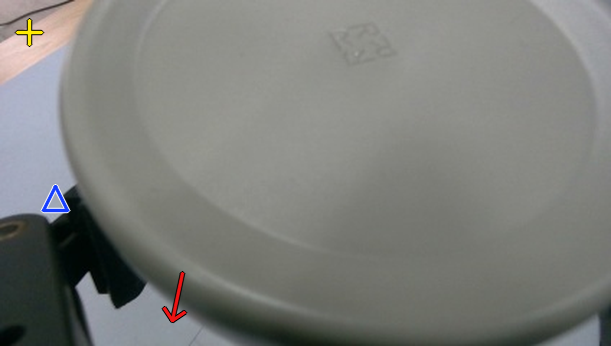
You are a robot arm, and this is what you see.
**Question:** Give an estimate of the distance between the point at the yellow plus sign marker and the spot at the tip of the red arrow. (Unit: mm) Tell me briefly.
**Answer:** Around 391 millimeters.

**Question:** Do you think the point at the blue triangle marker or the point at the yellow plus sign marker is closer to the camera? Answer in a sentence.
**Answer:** It looks like the point at the blue triangle marker is nearer.

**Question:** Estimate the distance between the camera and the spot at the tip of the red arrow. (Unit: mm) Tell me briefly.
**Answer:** About 189 millimeters from the camera.

